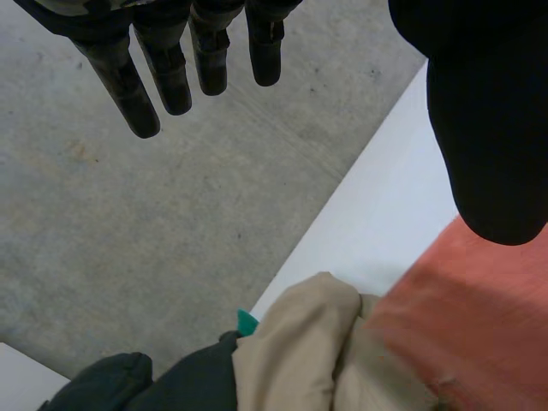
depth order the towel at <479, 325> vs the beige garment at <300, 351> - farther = beige garment
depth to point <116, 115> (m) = 0.575
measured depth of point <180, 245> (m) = 0.602
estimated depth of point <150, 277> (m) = 0.592
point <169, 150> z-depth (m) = 0.594
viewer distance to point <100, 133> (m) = 0.570
